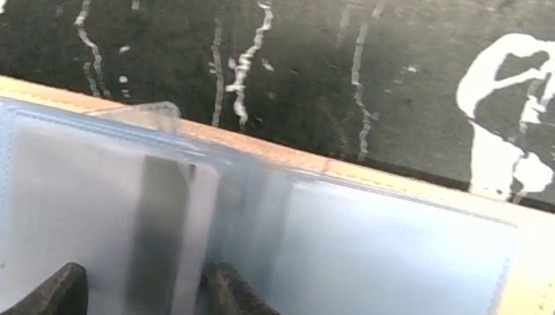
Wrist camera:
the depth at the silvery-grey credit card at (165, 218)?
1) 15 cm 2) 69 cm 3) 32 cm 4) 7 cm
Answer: 1) 15 cm
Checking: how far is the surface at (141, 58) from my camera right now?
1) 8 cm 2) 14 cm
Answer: 2) 14 cm
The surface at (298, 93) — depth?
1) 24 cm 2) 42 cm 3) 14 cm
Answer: 3) 14 cm
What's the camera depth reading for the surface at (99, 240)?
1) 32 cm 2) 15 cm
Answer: 2) 15 cm
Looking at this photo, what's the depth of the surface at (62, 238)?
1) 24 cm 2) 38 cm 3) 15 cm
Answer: 3) 15 cm
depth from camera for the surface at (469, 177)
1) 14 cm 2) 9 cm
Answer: 1) 14 cm
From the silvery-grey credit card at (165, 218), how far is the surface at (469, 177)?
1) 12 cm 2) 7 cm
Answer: 2) 7 cm
